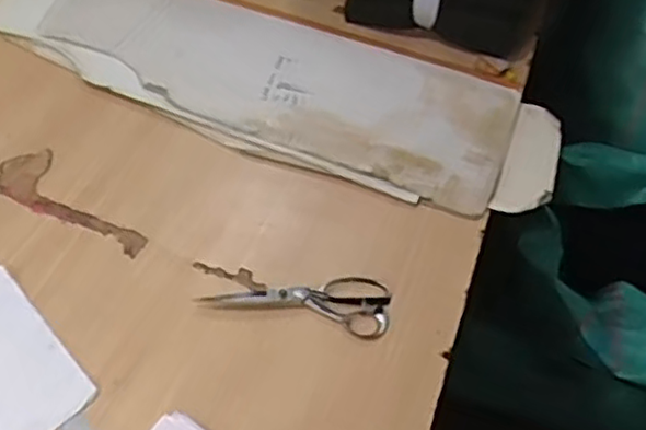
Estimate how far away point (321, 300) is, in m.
0.828
